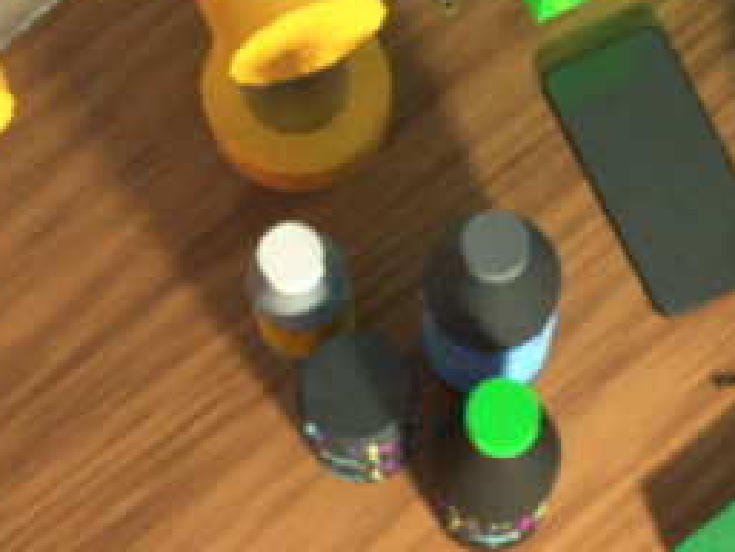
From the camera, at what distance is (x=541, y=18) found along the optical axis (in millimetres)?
1142

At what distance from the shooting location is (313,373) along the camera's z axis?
98.4cm

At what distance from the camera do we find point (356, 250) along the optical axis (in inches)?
43.89

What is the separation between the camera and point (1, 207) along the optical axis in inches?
44.38

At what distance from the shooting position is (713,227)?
1103 mm

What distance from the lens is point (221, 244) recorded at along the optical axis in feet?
3.668

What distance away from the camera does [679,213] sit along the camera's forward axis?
110.6 centimetres

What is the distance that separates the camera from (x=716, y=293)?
1.094 metres

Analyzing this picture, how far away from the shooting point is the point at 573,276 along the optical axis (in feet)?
3.633
